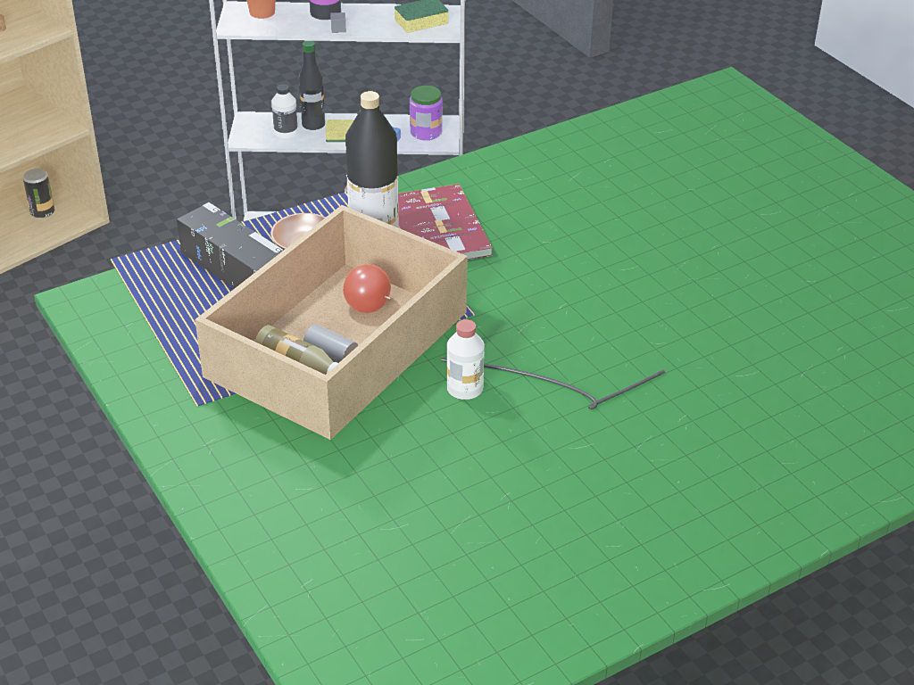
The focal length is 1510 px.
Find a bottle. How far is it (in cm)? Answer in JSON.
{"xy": [294, 349], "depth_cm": 243.0}
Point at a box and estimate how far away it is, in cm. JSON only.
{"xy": [223, 244], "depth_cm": 260.1}
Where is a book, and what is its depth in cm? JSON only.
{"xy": [444, 219], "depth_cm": 276.2}
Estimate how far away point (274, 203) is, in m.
4.17
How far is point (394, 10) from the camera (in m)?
3.69
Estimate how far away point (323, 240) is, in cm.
258.8
